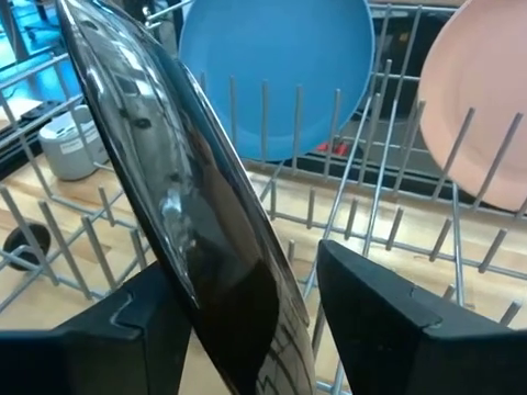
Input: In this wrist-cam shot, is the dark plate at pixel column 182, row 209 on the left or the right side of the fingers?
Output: left
